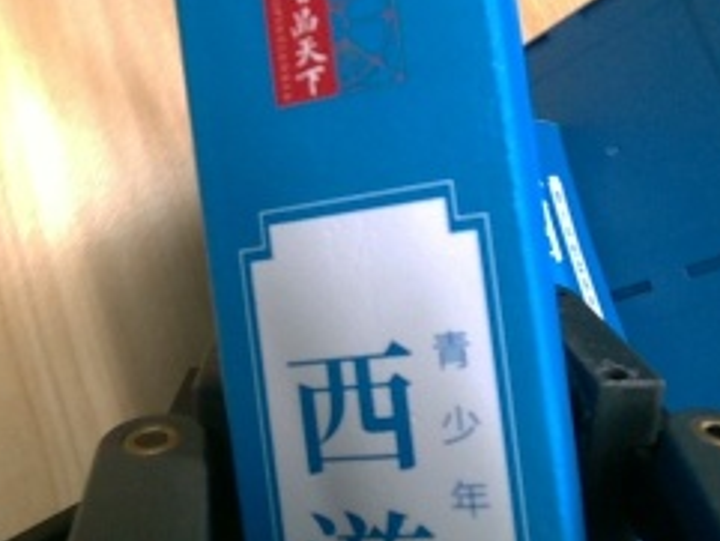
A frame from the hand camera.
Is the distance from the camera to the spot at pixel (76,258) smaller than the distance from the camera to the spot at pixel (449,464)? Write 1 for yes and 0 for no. 0
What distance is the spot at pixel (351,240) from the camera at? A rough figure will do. Its depth is about 63 millimetres.
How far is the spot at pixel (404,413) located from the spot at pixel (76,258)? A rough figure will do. About 83 millimetres, straight-line.
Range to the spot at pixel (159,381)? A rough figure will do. It's roughly 125 millimetres from the lens.
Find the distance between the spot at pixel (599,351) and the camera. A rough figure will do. It's roughly 79 millimetres from the lens.
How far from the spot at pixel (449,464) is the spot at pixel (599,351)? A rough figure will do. Just about 28 millimetres.
